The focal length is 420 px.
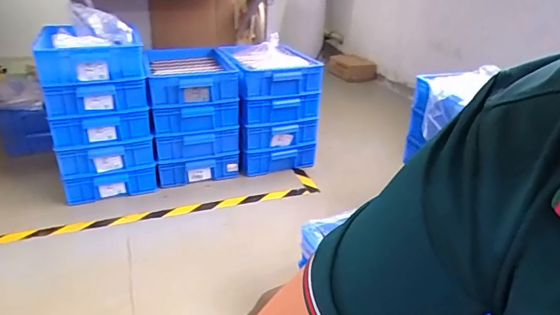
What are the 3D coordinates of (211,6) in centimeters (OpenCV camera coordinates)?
(-33.8, -74.8, 204.9)

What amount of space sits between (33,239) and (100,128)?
372 mm

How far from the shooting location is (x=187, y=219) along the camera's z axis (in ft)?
4.301

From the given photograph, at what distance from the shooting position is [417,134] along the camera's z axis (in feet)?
4.429

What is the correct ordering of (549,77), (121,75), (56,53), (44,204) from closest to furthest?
(549,77), (56,53), (121,75), (44,204)

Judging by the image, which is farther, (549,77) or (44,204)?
(44,204)

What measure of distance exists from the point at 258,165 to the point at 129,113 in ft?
1.634

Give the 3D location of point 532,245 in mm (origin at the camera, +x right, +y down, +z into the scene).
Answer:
(123, 43, 205)

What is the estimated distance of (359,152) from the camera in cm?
227.7

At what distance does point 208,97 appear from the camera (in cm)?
137.1

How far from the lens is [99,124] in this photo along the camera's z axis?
4.140 ft

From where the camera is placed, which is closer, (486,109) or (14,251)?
(486,109)

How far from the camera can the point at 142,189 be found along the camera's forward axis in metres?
1.411

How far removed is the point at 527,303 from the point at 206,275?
101.5 centimetres

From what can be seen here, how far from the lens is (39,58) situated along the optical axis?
3.649 feet

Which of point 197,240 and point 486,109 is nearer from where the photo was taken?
point 486,109

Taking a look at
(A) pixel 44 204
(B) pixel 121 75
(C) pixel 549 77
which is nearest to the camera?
(C) pixel 549 77

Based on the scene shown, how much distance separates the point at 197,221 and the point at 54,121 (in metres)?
0.515

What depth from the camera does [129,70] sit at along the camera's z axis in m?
1.262

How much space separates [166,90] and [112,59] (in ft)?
0.596

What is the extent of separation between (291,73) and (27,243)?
960 millimetres

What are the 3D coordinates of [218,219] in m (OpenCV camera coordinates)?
(-0.194, 0.198, 1.318)

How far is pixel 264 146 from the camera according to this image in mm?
1515
